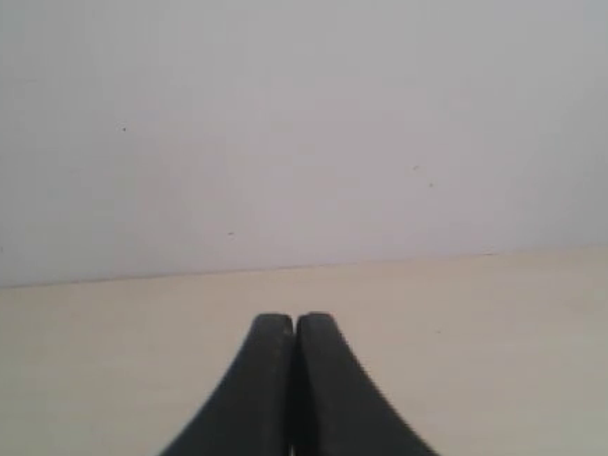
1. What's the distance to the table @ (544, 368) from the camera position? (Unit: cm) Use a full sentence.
The camera depth at the table @ (544, 368) is 52.9 centimeters.
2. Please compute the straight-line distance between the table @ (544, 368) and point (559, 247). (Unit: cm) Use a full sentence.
The Euclidean distance from the table @ (544, 368) to point (559, 247) measures 22.0 centimeters.
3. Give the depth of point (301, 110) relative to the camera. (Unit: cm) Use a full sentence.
Along the camera's viewing axis, point (301, 110) is 66.4 centimeters out.
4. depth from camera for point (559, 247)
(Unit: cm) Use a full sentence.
The z-distance from the camera to point (559, 247) is 71.5 centimeters.
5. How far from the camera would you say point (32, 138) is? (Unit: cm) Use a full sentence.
The camera depth at point (32, 138) is 67.9 centimeters.
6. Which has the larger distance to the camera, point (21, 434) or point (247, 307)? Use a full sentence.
Given point (21, 434) and point (247, 307), the farther one from the lens is point (247, 307).
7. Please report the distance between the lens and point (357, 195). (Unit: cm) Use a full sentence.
The distance between the lens and point (357, 195) is 69.7 centimeters.
